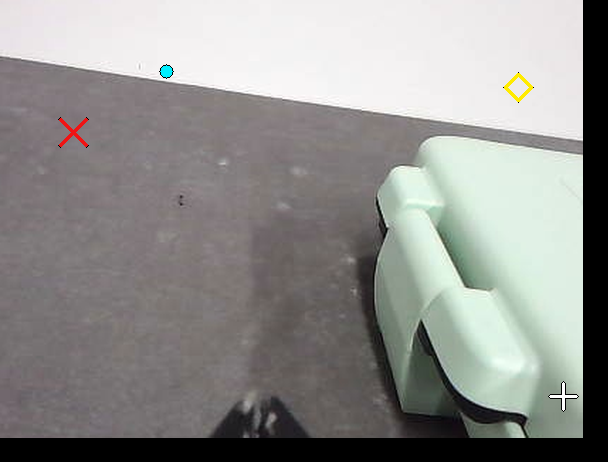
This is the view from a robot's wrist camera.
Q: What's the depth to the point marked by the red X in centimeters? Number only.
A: 52.8
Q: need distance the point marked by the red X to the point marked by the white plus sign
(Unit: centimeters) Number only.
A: 43.4
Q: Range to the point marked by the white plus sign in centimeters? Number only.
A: 21.1
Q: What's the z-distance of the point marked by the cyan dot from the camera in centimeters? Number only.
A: 69.2
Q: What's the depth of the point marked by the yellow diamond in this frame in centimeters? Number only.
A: 73.3
